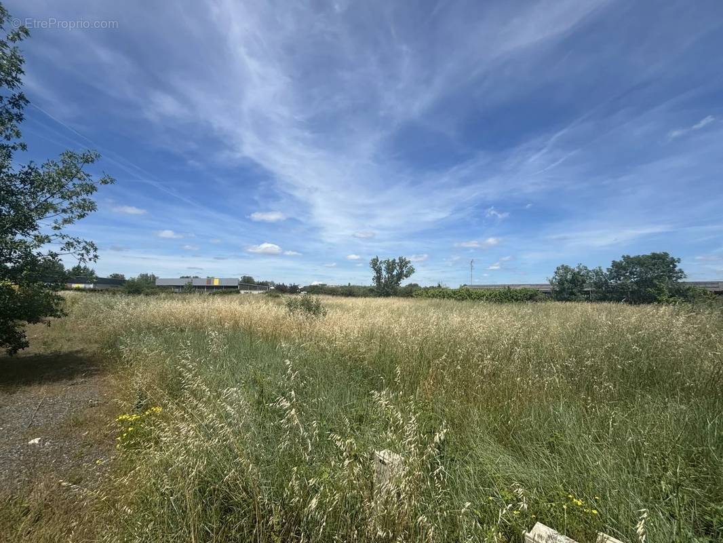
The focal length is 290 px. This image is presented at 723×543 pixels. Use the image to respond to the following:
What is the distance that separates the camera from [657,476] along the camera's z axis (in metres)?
2.11

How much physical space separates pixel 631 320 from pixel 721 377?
11.9ft

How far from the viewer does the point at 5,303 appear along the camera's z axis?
559 cm

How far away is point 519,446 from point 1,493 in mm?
4746

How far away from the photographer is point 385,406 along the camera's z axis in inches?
120

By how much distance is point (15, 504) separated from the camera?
253cm

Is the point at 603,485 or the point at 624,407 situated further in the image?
the point at 624,407

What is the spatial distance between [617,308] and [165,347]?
1437 cm

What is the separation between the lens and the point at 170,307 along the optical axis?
11984 mm

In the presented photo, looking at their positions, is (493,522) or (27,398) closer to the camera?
(493,522)

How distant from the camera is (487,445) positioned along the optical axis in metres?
2.64

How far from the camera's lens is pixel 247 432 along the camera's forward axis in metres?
2.57

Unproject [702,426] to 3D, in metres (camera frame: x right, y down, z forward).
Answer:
(2.89, 1.31, 2.49)

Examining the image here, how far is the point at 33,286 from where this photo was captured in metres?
5.92

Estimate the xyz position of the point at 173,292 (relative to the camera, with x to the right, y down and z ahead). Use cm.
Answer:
(-1711, 195, 2689)

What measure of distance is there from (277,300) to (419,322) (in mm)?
15211

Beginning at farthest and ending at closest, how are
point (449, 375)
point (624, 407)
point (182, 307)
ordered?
point (182, 307) → point (449, 375) → point (624, 407)

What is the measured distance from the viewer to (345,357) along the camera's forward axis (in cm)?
516

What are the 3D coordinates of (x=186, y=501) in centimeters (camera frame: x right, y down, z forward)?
(-124, 162, 208)

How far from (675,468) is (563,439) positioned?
679mm

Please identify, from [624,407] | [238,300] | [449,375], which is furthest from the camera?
[238,300]

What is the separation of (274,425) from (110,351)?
8031 mm

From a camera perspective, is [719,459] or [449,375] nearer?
[719,459]
